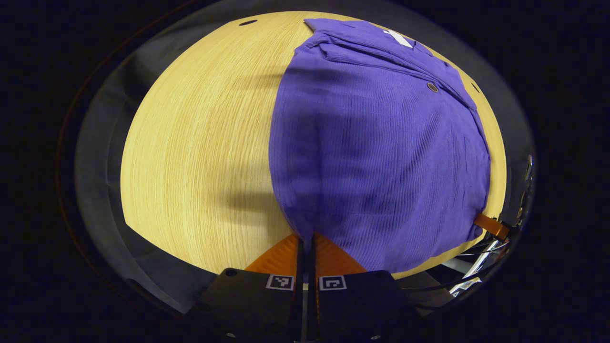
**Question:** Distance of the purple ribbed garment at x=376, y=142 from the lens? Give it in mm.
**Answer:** 137 mm

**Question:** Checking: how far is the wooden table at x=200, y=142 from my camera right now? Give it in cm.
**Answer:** 15.2 cm

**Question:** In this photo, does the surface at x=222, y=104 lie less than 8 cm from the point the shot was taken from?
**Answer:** No

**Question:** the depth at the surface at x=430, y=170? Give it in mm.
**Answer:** 134 mm

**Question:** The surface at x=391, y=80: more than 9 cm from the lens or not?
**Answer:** Yes

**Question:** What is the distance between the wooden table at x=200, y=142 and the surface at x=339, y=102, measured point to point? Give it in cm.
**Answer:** 17.0 cm

